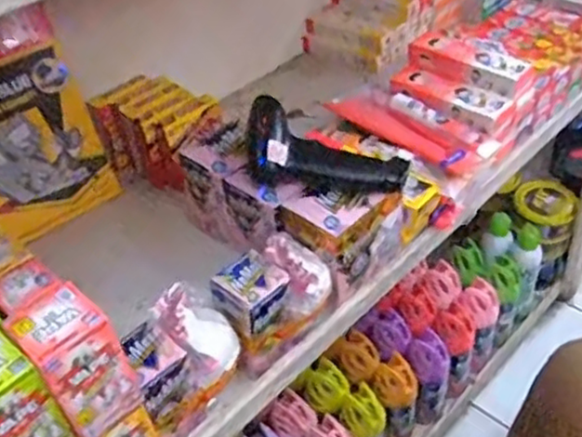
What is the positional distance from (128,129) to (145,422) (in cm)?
43.3

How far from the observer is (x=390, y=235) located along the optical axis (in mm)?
661

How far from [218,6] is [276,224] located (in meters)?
1.391

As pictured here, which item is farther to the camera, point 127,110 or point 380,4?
point 380,4

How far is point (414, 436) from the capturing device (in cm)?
101.7

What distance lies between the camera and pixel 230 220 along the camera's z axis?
70.5 centimetres

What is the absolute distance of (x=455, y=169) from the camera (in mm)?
695

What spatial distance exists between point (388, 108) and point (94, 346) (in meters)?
0.478

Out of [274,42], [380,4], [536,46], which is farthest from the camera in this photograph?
[274,42]

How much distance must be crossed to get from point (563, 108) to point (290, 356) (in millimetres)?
515

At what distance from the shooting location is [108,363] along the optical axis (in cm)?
45.3

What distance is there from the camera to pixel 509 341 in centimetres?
117.9

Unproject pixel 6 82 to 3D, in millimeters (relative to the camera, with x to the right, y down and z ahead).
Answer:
(-296, -142, 702)

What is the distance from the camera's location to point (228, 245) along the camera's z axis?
735mm

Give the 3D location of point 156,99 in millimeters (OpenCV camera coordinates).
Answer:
(-163, -145, 814)

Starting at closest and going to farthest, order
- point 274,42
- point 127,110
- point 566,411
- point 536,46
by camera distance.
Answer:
1. point 566,411
2. point 127,110
3. point 536,46
4. point 274,42

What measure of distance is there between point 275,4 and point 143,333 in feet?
4.755

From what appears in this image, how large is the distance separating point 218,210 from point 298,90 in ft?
1.085

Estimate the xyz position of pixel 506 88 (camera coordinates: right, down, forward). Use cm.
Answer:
(24.2, -14.6, 73.9)

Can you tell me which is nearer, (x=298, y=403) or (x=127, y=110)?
(x=127, y=110)

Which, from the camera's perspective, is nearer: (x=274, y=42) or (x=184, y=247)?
(x=184, y=247)

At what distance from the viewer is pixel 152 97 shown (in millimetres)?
814

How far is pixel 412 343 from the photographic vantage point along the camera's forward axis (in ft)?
3.137
